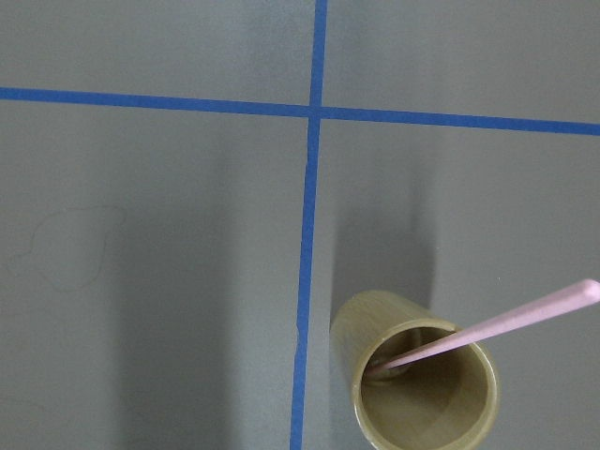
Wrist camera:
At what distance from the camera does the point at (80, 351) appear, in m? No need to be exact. About 0.36 meters
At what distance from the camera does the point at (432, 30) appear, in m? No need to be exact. About 0.37 meters
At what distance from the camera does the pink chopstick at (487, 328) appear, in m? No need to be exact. About 0.21 meters
